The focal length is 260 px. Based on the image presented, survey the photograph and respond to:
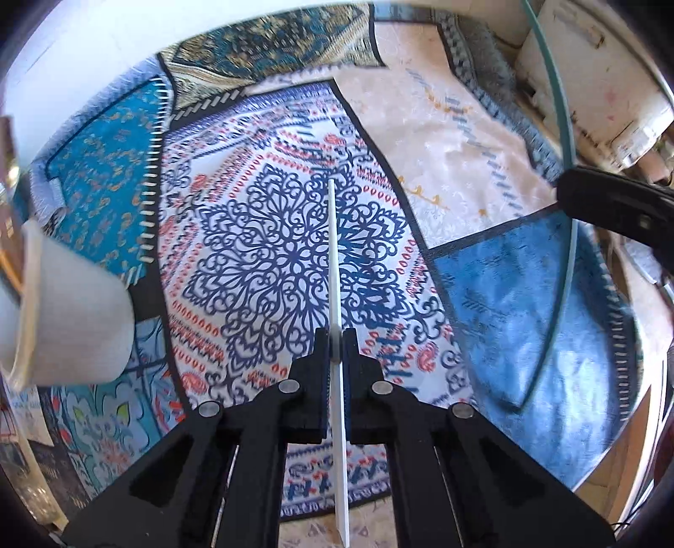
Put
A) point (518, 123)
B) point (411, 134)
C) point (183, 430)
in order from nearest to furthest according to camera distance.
point (183, 430), point (411, 134), point (518, 123)

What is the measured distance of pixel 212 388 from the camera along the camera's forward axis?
0.127 meters

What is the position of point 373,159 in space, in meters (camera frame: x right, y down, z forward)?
(0.026, -0.081, 0.173)

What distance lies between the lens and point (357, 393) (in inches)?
3.12

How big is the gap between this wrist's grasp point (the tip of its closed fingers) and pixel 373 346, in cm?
2.3

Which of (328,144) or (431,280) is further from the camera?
(328,144)

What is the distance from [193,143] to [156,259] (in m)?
0.107

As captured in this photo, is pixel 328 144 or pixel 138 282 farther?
pixel 328 144

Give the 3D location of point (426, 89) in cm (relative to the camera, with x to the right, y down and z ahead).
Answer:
(9.3, -19.1, 21.0)

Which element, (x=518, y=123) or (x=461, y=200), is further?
(x=518, y=123)

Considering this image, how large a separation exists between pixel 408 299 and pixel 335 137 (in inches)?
5.23

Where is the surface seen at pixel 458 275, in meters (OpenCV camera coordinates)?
(0.077, 0.002, 0.154)

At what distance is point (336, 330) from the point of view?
12.2cm

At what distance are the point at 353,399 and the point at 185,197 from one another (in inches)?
6.92

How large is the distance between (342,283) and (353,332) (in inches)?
1.67

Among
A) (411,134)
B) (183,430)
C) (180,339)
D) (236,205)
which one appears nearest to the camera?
(183,430)

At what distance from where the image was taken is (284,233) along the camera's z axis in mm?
157

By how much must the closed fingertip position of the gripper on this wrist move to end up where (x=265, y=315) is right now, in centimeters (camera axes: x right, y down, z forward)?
(-4.1, -1.0, 1.2)

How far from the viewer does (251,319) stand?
0.141m

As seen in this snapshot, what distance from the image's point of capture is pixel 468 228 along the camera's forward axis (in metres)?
0.164

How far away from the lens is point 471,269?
0.509ft

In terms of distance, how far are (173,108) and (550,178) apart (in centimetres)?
40.3

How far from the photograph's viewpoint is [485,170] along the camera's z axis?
181mm

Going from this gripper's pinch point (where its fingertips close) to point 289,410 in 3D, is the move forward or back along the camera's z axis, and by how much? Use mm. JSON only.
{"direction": "back", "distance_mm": 59}

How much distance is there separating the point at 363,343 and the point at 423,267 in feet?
0.194

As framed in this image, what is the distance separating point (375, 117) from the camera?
19.1 cm

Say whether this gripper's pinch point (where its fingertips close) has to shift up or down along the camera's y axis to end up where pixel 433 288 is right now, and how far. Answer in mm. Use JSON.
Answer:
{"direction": "up", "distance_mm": 24}
